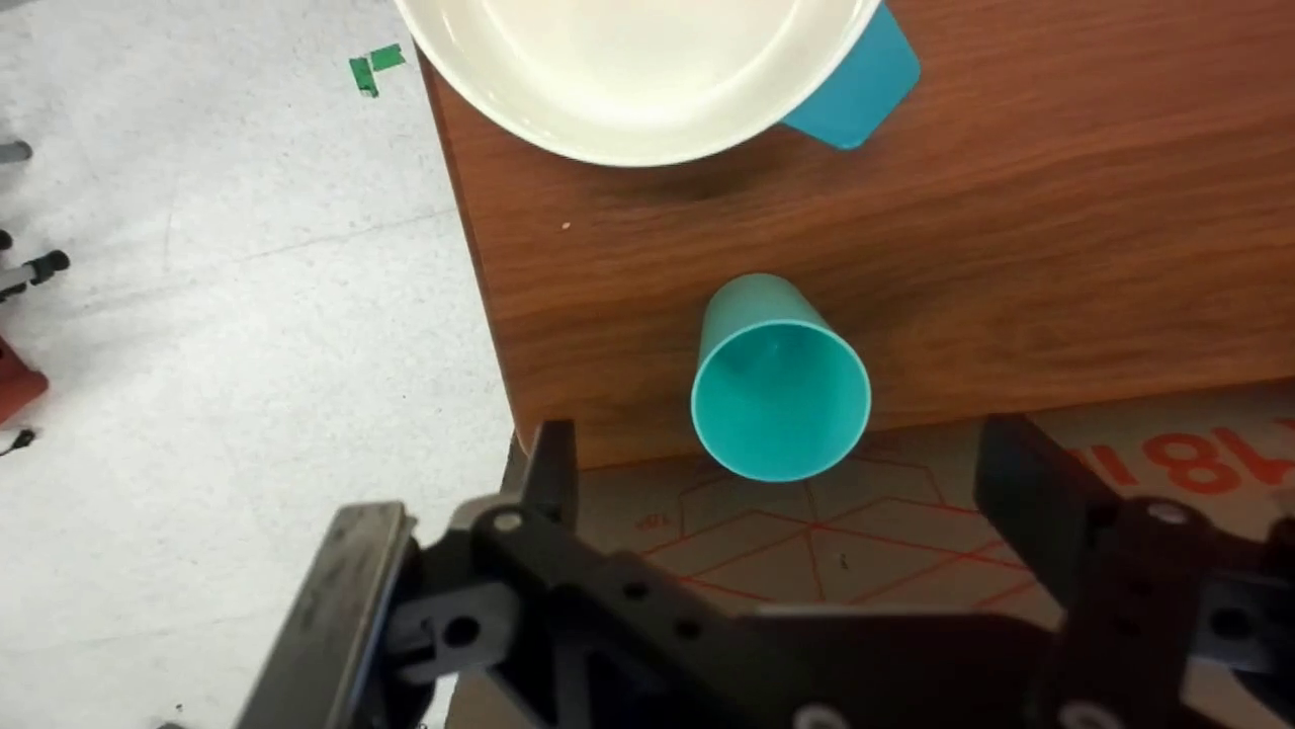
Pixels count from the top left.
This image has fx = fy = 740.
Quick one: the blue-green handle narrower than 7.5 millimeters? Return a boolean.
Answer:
false
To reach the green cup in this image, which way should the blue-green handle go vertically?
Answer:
down
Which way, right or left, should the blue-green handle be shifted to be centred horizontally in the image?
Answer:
left
